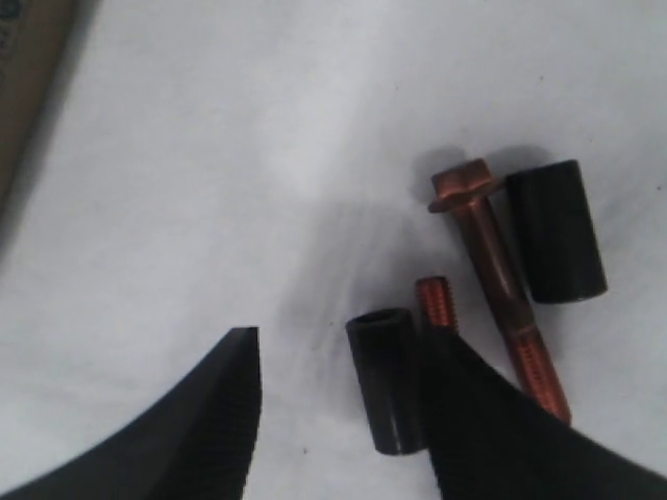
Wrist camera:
Input: Depth reading at the spot at pixel (627, 131), in cm?
Output: 14.0 cm
Input: Using depth, how far is the spot at pixel (112, 156) from the spot at pixel (67, 182), in cm?
Output: 1.6 cm
Input: I'd like the distance from the camera to the spot at pixel (108, 371). Report lengths in cm.
Output: 15.4 cm
Input: Measure the spot at pixel (2, 179) to the spot at pixel (108, 371), straight line. Report lengths in cm.
Output: 6.3 cm
Input: The spot at pixel (67, 182): less than 11 cm from camera?
Output: no
Input: I want to know how far the spot at pixel (112, 156) is from the camera. Report lengths in cm.
Output: 15.2 cm
Input: How distant is the spot at pixel (627, 131) from the spot at pixel (188, 346), in cm?
Output: 13.7 cm
